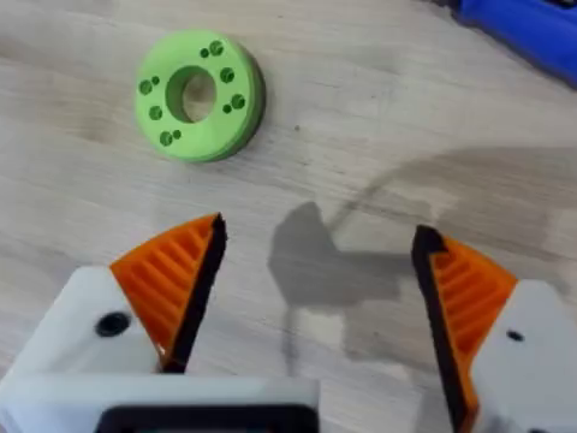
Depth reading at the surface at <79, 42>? approx. 34.0cm
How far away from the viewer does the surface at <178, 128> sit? approx. 29.9cm
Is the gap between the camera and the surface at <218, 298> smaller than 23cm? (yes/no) no
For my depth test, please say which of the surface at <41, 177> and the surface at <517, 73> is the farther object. the surface at <41, 177>
